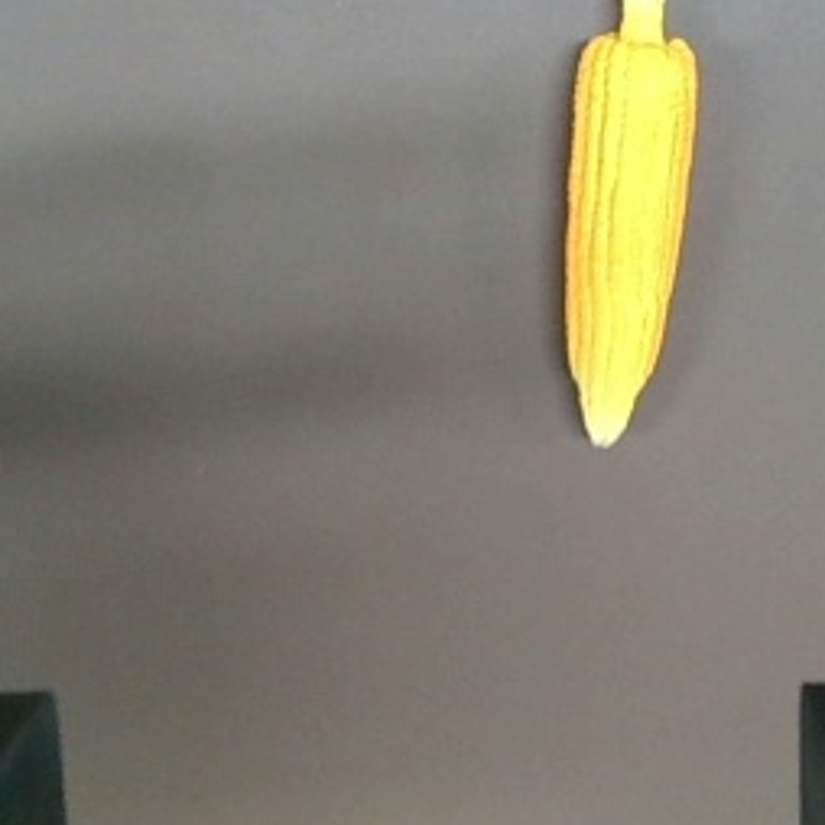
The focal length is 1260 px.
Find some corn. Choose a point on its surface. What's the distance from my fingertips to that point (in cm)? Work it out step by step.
Where the fingertips would meet: pixel (435, 703), depth ≈ 16.4 cm
Corn: pixel (631, 209), depth ≈ 52.9 cm
Ahead = object depth - fingertip depth = 52.9 - 16.4 = 36.5 cm
Right of the fingertips ≈ 5.8 cm
Down from the fingertips ≈ -7.5 cm
Distance = √(ahead² + right² + down²) = √(36.5² + 5.8² + (-7.5)²) = 37.7 cm
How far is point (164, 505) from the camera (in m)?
0.597
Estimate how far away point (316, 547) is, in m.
0.601
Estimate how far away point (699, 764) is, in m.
0.625
